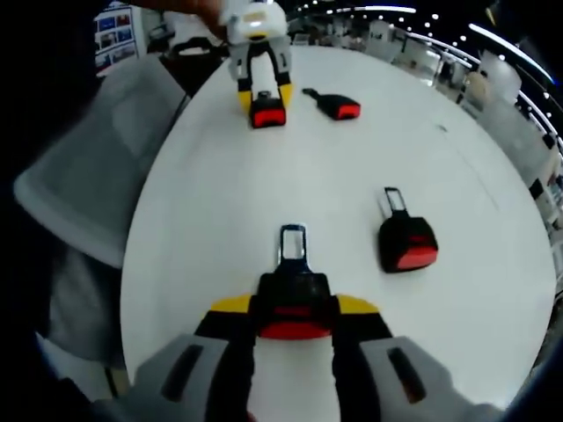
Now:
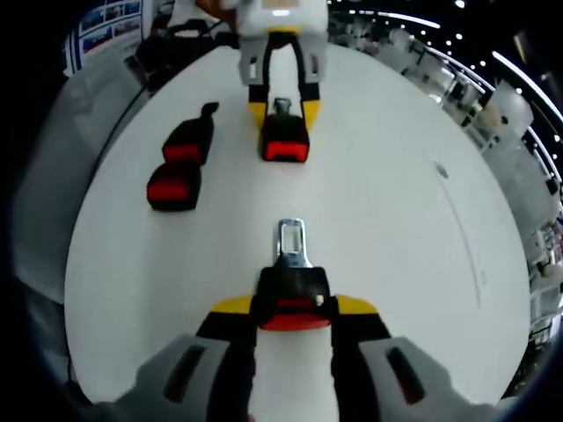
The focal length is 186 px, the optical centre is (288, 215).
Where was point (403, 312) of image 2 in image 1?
[447, 202]
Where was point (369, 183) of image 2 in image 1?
[395, 131]
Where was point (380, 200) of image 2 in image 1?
[406, 140]
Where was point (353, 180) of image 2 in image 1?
[384, 130]
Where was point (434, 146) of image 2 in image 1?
[432, 113]
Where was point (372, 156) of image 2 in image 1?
[391, 118]
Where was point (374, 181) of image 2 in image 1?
[398, 131]
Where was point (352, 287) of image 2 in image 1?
[410, 183]
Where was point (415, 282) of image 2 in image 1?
[447, 185]
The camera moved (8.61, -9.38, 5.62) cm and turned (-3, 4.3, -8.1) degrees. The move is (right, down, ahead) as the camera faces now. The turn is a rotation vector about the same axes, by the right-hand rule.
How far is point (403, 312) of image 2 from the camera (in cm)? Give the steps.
In image 1: (447, 202)
Lens distortion: too large to triangulate
Depth: about 13.9 cm
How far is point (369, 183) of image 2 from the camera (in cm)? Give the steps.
In image 1: (395, 131)
Lens distortion: too large to triangulate
Depth: about 21.2 cm
